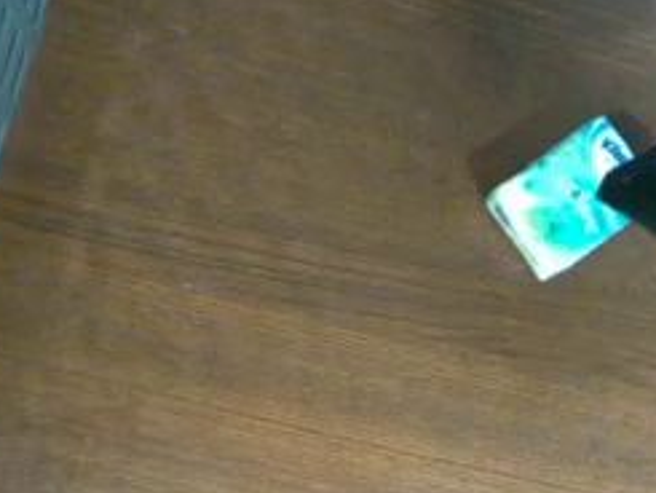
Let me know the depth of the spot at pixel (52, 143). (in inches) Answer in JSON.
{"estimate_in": 18.3}

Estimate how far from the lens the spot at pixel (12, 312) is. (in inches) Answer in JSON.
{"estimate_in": 17.6}

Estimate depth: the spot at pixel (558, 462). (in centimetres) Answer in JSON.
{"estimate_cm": 44.9}

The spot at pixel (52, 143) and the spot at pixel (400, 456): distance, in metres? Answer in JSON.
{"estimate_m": 0.241}

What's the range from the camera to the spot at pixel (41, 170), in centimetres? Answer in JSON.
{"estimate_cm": 46.1}

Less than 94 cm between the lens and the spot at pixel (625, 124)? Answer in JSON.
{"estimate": true}

